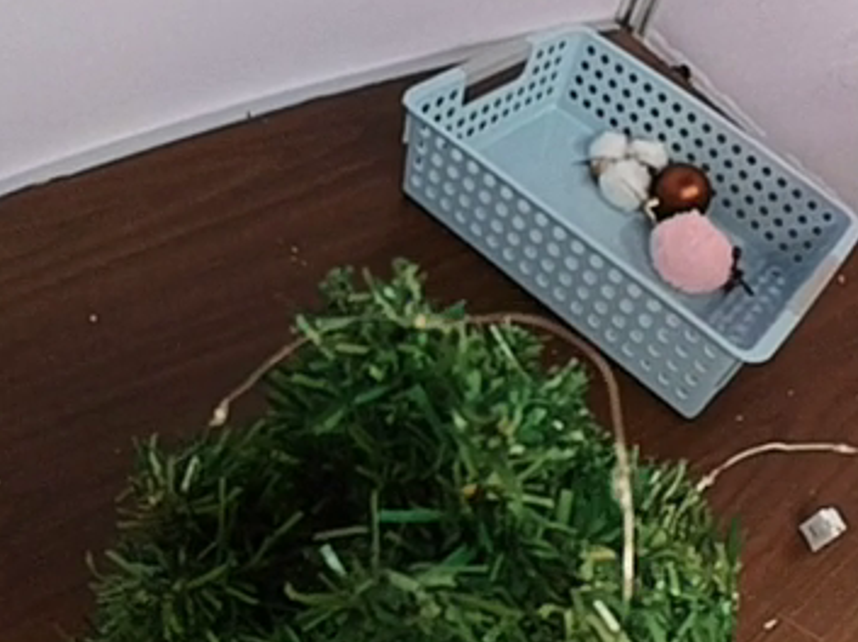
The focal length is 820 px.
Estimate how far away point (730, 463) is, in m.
0.518
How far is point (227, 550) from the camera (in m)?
0.178
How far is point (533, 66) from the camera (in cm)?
64.5
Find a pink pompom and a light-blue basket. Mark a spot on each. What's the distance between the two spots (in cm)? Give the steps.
Pink pompom: pixel (689, 249), depth ~ 58.3 cm
Light-blue basket: pixel (786, 234), depth ~ 63.2 cm
Offset in the image plane ~ 9.2 cm
Depth offset = 63.2 - 58.3 = 4.9 cm
Straight-line distance = sqrt(offset in the image plane**2 + depth offset**2) = sqrt(9.2**2 + 4.9**2) = 10.4 cm
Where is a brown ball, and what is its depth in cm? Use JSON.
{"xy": [684, 188], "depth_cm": 62.1}
